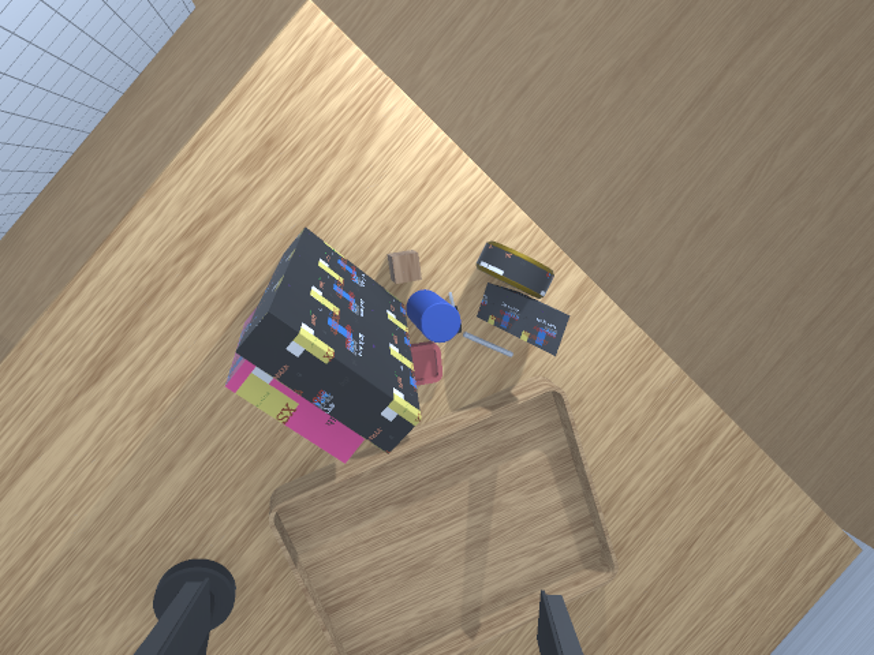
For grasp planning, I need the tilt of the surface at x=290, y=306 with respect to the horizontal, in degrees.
about 78 degrees
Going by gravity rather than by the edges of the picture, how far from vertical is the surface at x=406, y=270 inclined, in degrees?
about 90 degrees
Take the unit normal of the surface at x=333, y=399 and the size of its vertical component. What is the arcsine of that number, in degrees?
about 78 degrees
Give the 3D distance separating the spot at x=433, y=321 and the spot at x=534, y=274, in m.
about 0.119 meters
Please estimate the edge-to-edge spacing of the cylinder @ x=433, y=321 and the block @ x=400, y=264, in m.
about 0.018 meters
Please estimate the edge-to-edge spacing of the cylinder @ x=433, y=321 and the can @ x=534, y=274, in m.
about 0.051 meters
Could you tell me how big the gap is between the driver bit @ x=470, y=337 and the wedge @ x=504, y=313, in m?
about 0.022 meters
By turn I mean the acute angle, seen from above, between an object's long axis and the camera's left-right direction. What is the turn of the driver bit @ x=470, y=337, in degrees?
about 26 degrees
